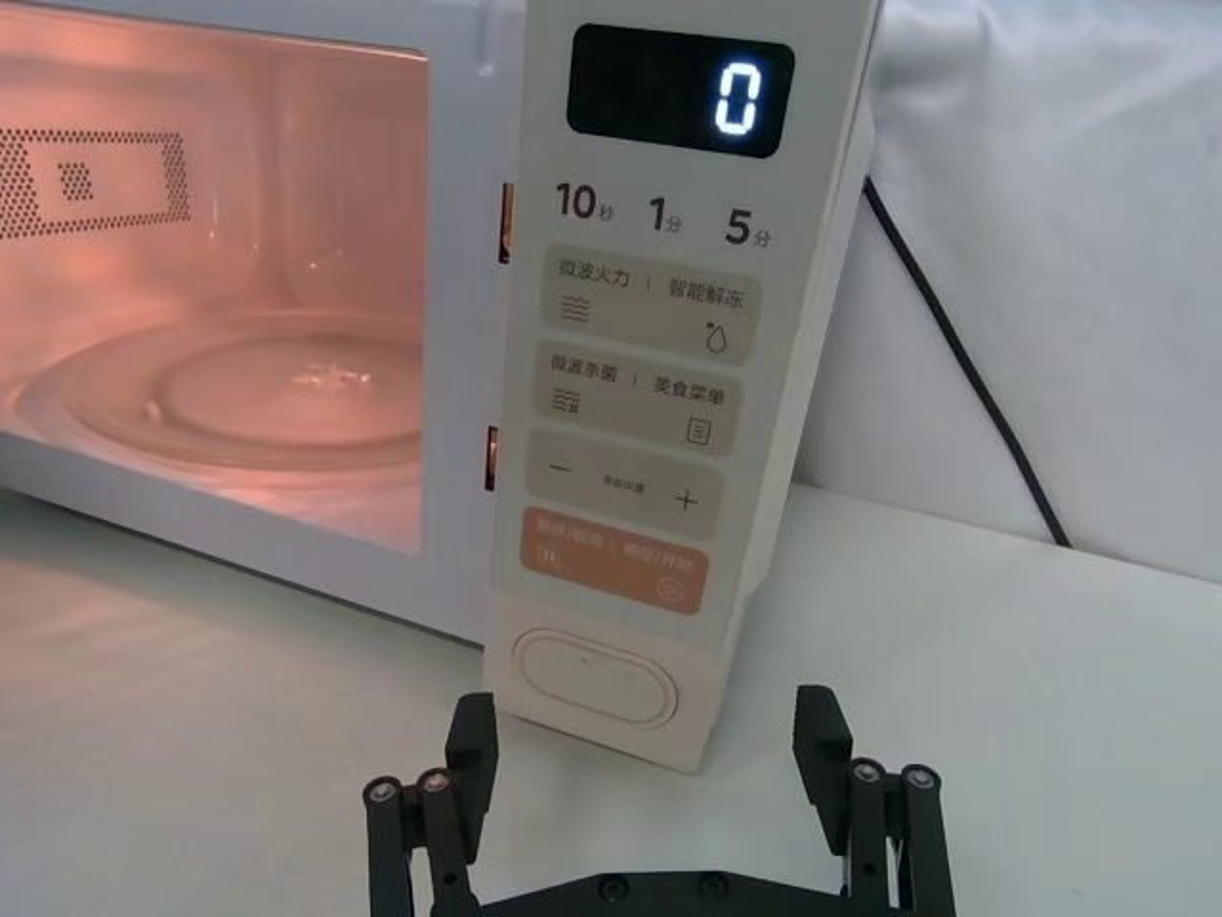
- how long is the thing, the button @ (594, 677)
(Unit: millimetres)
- 57 mm.
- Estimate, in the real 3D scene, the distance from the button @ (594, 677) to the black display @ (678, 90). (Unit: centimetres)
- 17.5 cm.
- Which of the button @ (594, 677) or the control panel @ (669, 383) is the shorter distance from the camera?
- The control panel.
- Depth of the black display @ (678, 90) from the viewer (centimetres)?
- 17.4 cm.
